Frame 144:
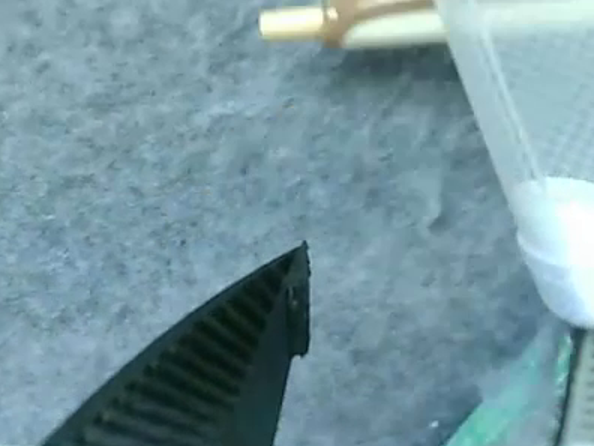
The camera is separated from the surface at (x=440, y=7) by 12.2 cm.
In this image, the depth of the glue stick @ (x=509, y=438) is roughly 14.9 cm.
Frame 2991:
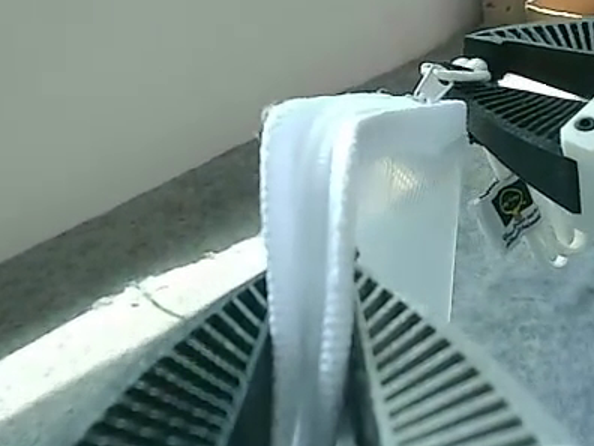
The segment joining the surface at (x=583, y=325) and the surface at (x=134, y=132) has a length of 35.6 cm.
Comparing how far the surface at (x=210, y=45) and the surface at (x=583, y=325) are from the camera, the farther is the surface at (x=210, y=45).
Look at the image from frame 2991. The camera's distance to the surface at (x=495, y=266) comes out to 42.1 cm.
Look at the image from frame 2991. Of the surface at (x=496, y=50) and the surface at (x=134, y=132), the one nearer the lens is the surface at (x=496, y=50).
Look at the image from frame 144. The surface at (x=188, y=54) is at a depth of 13.8 cm.
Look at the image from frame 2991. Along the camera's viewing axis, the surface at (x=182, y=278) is 47.6 cm out.
